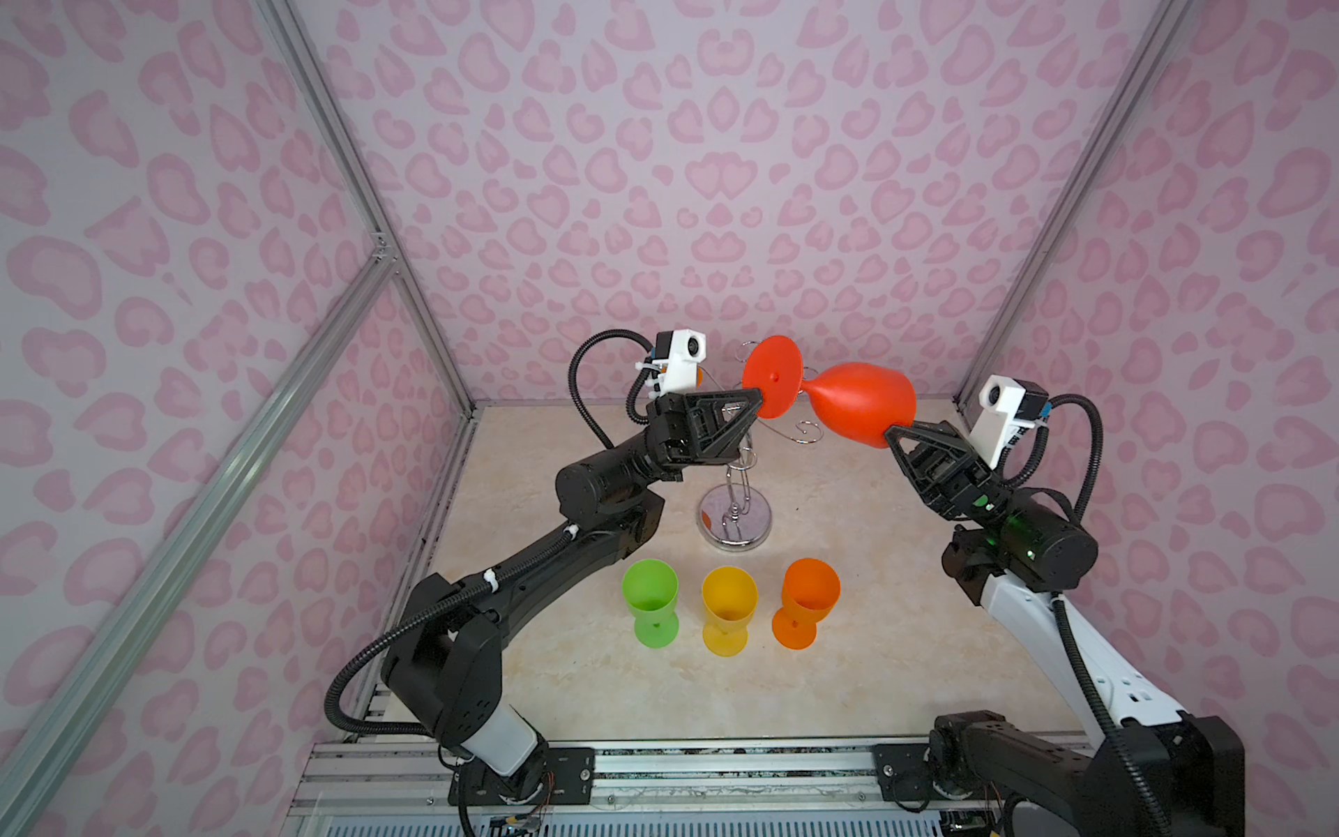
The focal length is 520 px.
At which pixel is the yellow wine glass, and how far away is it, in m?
(730, 596), 0.813 m
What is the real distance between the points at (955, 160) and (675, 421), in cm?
73.2
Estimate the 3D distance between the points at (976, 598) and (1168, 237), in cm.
61.3
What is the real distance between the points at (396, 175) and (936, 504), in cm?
95.8
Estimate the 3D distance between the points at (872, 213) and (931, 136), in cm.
14.1
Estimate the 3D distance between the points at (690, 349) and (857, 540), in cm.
63.2
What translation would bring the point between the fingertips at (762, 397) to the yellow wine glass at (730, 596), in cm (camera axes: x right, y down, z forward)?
-0.3, 27.9, 33.0
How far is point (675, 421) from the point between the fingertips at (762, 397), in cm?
8.7
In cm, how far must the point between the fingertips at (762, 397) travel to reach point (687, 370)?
9.2
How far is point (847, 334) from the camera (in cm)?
113.5
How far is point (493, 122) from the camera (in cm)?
81.9
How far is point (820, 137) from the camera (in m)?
0.846
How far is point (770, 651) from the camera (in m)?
0.865
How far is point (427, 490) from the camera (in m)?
1.116
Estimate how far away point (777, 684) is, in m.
0.833
